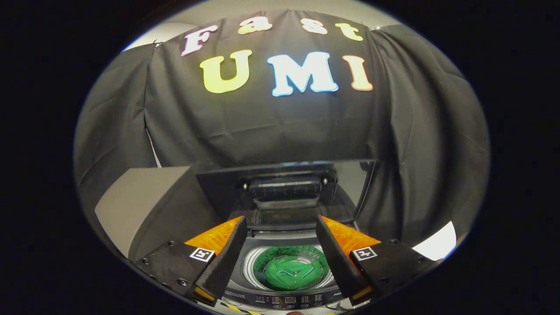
> Point column 262, row 196 is it farther from camera than point column 301, row 59?
1) No
2) Yes
1)
> Which of point column 276, row 193 or point column 177, row 107 is the shorter distance from the camera?
1) point column 276, row 193
2) point column 177, row 107
1)
> What's the depth to point column 256, row 81?
1) 65.3 centimeters
2) 110.2 centimeters
3) 38.7 centimeters
4) 22.9 centimeters
1)
> In this picture, how far from the camera is point column 227, row 200?
1) 29.4 centimeters
2) 49.6 centimeters
1)
